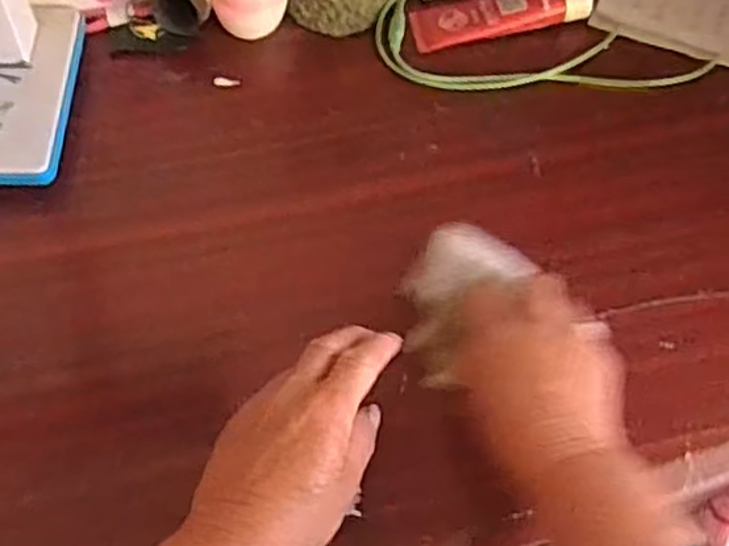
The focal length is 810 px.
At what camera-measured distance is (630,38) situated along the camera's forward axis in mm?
677

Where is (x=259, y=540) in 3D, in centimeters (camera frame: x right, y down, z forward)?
(-4.8, 12.3, 35.6)

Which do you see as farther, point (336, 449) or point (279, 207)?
point (279, 207)

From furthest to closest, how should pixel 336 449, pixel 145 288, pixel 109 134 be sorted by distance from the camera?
pixel 109 134, pixel 145 288, pixel 336 449

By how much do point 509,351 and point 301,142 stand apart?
0.845ft

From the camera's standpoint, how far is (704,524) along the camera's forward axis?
3.197ft

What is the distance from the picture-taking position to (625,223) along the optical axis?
0.58 meters

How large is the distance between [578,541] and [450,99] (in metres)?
0.36

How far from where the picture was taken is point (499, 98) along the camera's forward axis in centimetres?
62.7

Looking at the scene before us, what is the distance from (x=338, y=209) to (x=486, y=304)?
15.2 cm

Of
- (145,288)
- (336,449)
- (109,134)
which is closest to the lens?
(336,449)

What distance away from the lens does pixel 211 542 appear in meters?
0.35

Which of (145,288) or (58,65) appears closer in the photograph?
(145,288)

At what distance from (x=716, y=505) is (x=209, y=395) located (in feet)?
2.34

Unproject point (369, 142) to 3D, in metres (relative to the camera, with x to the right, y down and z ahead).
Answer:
(0.003, -0.092, 0.608)

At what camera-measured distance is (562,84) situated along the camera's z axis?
0.63 m

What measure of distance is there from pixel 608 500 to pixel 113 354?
0.31m

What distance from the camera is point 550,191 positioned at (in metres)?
0.58

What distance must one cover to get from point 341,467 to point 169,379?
16.2 centimetres

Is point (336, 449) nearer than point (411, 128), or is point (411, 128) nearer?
point (336, 449)

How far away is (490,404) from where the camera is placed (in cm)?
43.1

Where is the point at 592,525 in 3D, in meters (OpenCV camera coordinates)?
(0.108, 0.120, 0.371)

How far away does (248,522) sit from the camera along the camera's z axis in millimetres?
357
